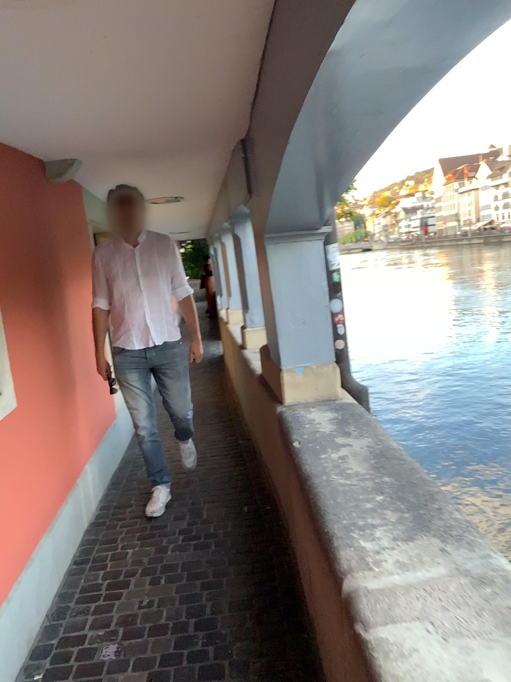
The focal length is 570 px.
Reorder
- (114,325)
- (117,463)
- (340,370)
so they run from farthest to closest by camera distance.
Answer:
(117,463) > (114,325) > (340,370)

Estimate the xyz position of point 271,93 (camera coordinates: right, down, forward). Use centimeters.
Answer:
(5, -70, 165)

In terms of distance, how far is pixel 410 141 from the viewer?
60.9 inches

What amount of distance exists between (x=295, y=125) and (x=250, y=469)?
2870 mm

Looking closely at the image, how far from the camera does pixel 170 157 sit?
3270 millimetres

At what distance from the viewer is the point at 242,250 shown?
4520 millimetres

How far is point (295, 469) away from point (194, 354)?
165 centimetres

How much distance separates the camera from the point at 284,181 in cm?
200

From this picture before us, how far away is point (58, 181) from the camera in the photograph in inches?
137

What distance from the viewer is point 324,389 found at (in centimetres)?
292

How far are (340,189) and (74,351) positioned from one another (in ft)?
7.02

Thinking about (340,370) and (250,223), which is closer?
(250,223)

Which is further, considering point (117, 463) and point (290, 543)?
point (117, 463)

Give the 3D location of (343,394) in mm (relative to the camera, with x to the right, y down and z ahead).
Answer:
(464, 316, 2949)

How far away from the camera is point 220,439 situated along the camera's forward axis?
4613mm

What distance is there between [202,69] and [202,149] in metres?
1.40

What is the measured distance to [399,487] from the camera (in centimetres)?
180

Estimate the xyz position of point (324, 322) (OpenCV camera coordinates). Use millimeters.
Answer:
(365, -58, 2936)

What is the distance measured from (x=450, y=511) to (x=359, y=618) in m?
0.53

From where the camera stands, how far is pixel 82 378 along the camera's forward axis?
142 inches

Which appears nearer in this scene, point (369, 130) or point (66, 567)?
point (369, 130)

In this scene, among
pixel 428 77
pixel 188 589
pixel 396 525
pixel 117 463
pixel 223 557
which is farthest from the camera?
pixel 117 463

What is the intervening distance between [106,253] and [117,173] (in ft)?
1.75
